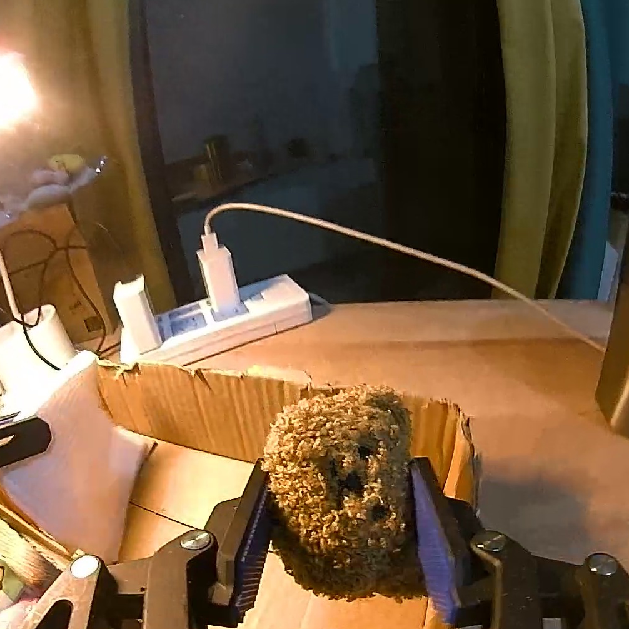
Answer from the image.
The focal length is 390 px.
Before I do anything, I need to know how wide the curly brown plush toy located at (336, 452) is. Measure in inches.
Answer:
1.5 inches
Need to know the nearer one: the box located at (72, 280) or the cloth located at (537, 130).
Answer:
the box
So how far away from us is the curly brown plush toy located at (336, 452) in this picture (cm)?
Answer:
10.5 centimetres
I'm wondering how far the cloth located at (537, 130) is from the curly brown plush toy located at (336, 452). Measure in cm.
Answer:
75.7 centimetres
